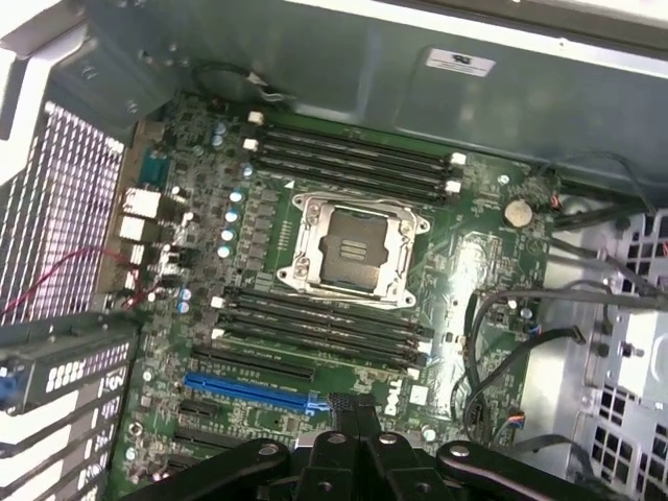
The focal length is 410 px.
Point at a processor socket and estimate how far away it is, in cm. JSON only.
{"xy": [353, 249], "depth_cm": 30.6}
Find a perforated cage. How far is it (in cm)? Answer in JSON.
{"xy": [56, 209], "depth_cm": 22.1}
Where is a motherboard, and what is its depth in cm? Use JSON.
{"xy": [318, 268], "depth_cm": 29.9}
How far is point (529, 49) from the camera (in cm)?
16.3
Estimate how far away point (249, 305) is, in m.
0.302
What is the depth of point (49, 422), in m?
0.220
